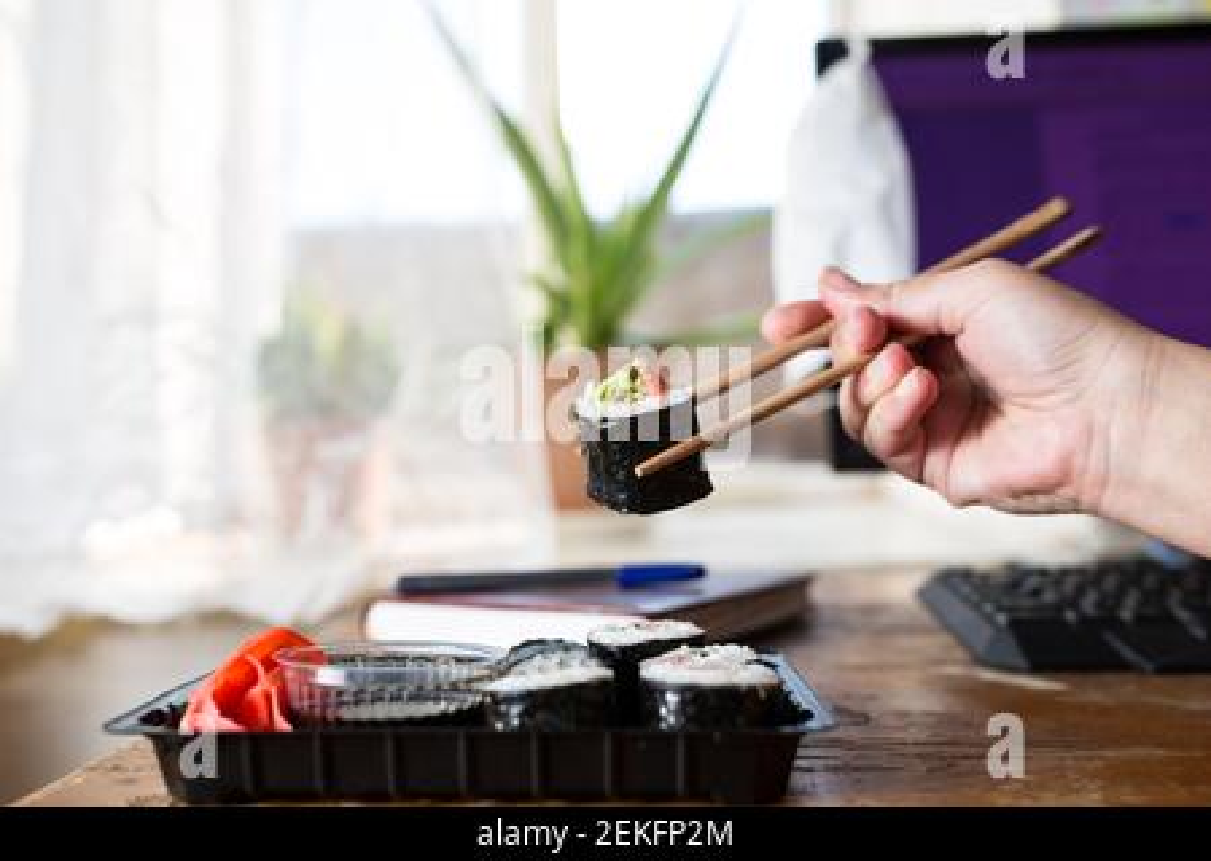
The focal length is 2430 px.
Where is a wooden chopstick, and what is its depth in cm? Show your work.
Location: (830, 372)
Edges: (636, 474), (1099, 232)
Span in the image = sqrt((1099 - 636)**2 + (474 - 232)**2) = 522 px
Physical span ~ 18.0 cm
Depth = focal length * physical span / span in the image = 2430 * 18.0 / 522 = 83.8 cm
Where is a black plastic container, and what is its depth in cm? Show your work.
Location: (477, 757)
Edges: (106, 730), (827, 725)
Span in the image = sqrt((827 - 106)**2 + (730 - 725)**2) = 721 px
Physical span ~ 20.8 cm
Depth = focal length * physical span / span in the image = 2430 * 20.8 / 721 = 70.1 cm
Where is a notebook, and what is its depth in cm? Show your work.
Location: (588, 609)
Edges: (361, 620), (803, 598)
Span in the image = sqrt((803 - 361)**2 + (620 - 598)**2) = 443 px
Physical span ~ 16.4 cm
Depth = focal length * physical span / span in the image = 2430 * 16.4 / 443 = 90.0 cm
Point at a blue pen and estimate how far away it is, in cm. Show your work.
Location: (550, 577)
Edges: (396, 585), (703, 571)
Span in the image = sqrt((703 - 396)**2 + (585 - 571)**2) = 307 px
Physical span ~ 12.1 cm
Depth = focal length * physical span / span in the image = 2430 * 12.1 / 307 = 95.8 cm
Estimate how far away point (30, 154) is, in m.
1.17
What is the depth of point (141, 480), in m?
1.20
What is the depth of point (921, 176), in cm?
116.1
